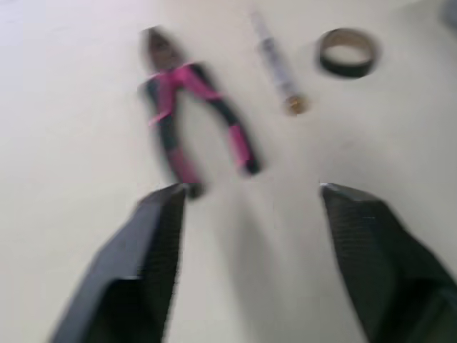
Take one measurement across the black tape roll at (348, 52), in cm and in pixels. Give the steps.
Actual size ≈ 4.1 cm
Endpoints: (320, 47), (376, 58)
Size in the image = √((376 - 320)² + (58 - 47)²) = 57 px
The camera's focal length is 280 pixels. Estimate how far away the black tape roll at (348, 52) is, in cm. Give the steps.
Depth = focal length · actual size / size in the image = 280 · 4.1 / 57 = 20.1 cm
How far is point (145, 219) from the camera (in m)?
0.07
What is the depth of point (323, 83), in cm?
19.7
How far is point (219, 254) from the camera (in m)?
0.15
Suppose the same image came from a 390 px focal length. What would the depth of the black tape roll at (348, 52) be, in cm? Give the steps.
Depth = focal length · actual size / size in the image = 390 · 4.1 / 57 = 28.1 cm
